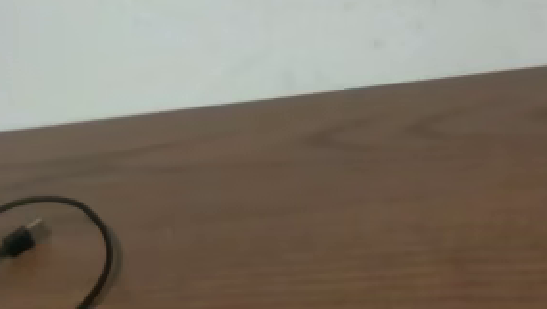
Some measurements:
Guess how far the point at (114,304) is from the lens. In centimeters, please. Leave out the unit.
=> 39.0
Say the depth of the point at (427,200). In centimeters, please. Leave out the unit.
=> 42.1
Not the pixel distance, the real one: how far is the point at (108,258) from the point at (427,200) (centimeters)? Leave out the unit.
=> 22.0
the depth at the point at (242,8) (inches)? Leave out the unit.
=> 23.0
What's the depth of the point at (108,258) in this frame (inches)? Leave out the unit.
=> 17.1
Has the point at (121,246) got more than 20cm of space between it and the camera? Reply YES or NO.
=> YES
